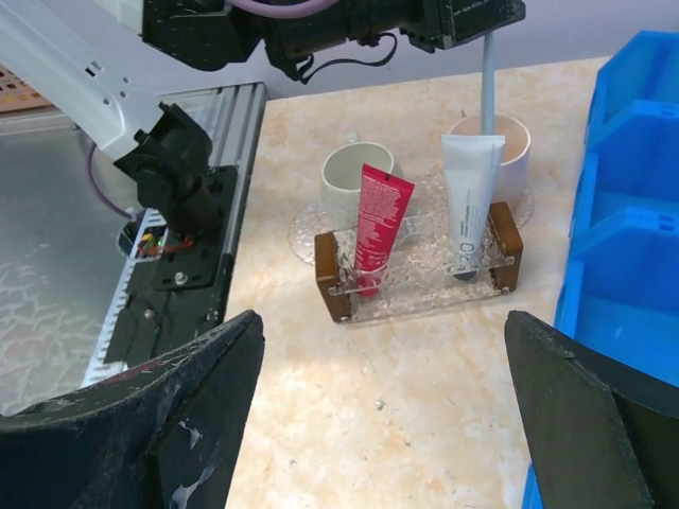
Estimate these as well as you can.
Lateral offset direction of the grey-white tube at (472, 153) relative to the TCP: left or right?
Right.
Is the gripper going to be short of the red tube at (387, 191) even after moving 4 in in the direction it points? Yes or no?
Yes.
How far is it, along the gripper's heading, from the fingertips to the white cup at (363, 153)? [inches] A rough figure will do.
13 in.
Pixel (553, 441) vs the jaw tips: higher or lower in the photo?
Lower.
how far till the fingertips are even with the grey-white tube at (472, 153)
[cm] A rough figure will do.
21 cm.
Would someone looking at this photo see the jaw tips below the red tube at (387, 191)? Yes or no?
Yes.
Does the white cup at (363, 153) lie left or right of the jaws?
Left.
